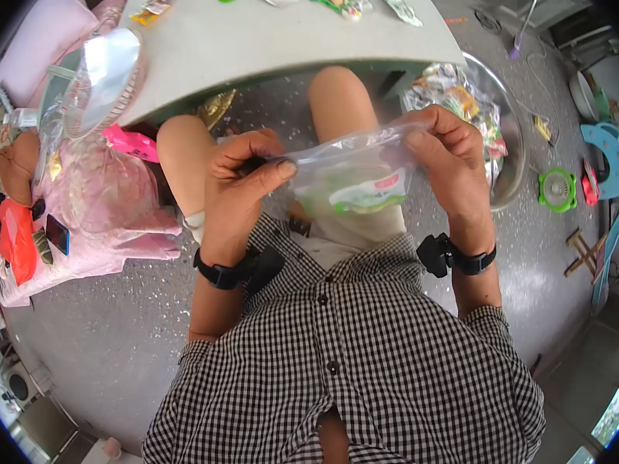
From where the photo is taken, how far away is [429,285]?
859 millimetres

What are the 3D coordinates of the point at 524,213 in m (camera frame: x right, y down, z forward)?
(1.092, -0.097, 0.829)

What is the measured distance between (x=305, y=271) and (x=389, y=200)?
169 mm

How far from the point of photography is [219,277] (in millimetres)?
252

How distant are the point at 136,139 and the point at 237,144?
0.358 m

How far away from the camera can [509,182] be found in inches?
26.67

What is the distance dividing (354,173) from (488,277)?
221mm

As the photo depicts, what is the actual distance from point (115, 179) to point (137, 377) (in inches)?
43.88

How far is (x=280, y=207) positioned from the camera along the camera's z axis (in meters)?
0.553

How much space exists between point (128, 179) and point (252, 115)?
0.485m

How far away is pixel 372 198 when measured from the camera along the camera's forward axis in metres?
0.247

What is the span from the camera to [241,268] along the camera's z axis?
0.275 m

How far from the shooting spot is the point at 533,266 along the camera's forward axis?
0.857 metres

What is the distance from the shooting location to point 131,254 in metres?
0.477

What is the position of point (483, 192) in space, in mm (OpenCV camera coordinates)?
(159, -36, 171)

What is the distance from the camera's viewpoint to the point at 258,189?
180mm

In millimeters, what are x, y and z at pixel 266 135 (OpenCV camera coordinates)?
(-37, -81, 187)
